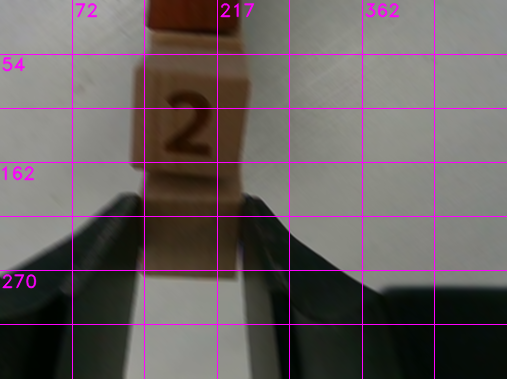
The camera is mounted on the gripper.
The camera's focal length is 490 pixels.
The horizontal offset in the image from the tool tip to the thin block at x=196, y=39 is 0.1 cm right.
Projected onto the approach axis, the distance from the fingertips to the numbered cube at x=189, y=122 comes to 0.7 cm.
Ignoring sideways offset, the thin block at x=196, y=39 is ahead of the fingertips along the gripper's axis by 4.0 cm.
